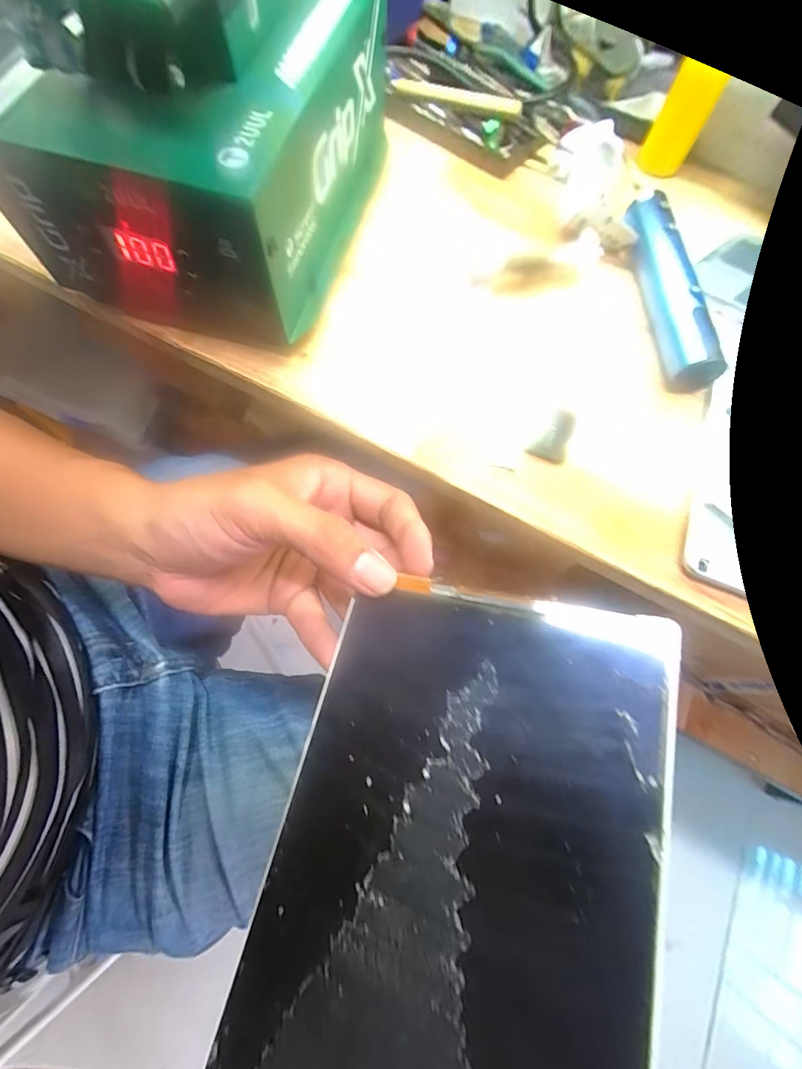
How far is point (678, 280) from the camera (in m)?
0.255
